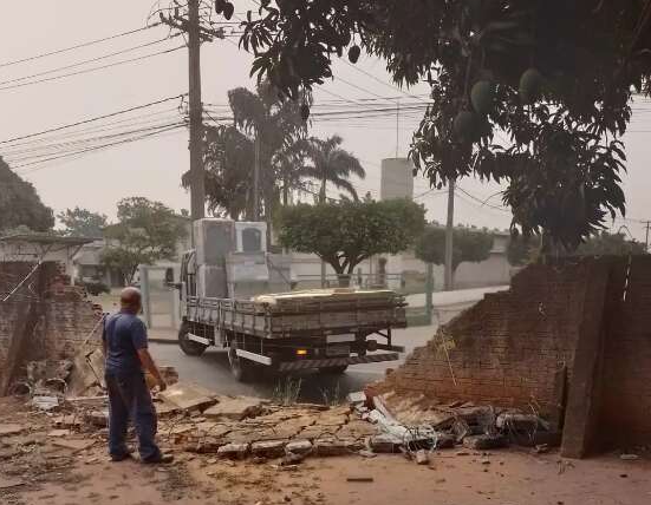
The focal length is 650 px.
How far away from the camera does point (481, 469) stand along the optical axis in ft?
17.3

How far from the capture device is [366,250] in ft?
82.4

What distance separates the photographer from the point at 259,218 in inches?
1057

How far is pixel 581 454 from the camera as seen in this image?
541cm

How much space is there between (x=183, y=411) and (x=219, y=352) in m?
7.24

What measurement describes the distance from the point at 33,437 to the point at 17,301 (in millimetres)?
3346

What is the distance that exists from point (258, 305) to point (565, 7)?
21.9ft

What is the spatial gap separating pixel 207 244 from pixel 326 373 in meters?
3.73

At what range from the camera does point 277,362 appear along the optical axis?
9424 mm

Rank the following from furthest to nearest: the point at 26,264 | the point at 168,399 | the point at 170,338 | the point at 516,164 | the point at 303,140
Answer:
the point at 303,140
the point at 170,338
the point at 26,264
the point at 168,399
the point at 516,164

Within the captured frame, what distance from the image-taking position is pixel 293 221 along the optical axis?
2504 centimetres

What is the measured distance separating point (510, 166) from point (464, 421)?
2511 millimetres

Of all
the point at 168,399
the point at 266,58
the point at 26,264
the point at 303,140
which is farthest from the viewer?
the point at 303,140

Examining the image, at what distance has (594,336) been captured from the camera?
5604 mm

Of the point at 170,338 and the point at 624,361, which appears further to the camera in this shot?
the point at 170,338

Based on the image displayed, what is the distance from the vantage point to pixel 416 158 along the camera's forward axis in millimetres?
5005

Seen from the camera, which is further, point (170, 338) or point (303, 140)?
point (303, 140)

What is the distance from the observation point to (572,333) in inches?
233

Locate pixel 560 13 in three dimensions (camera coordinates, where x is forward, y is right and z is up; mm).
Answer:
(3375, 1203, 1225)

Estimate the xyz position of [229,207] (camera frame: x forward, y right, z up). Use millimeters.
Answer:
(27530, -4051, 1923)

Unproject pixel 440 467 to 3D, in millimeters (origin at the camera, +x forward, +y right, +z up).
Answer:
(5327, 940, -1770)

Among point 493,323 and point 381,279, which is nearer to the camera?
point 493,323

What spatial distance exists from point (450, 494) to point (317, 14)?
11.2 ft
